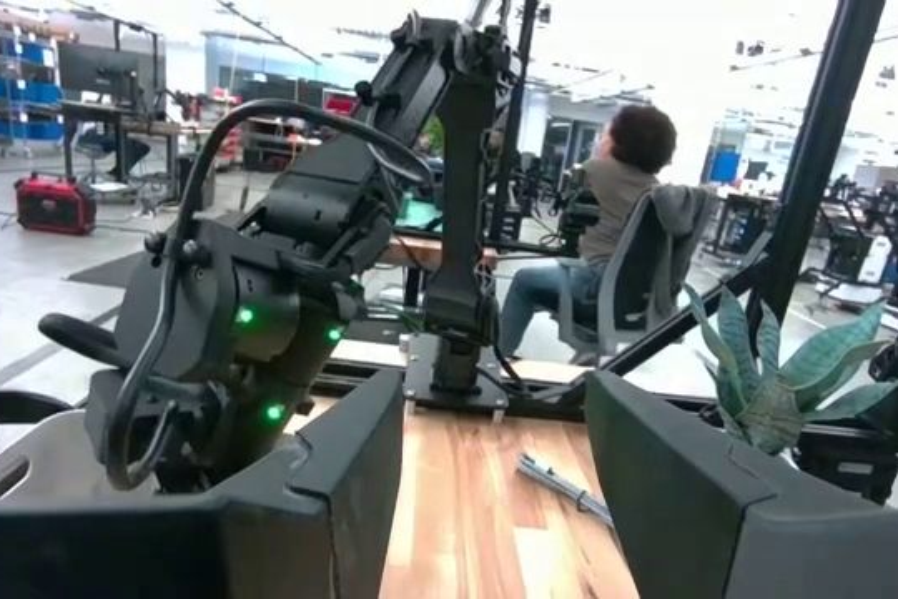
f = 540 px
the teal plant at (772, 393) depth along approach from fingertips: 293 millimetres.
the teal plant at (772, 393) L/R of the fingertips: Right.
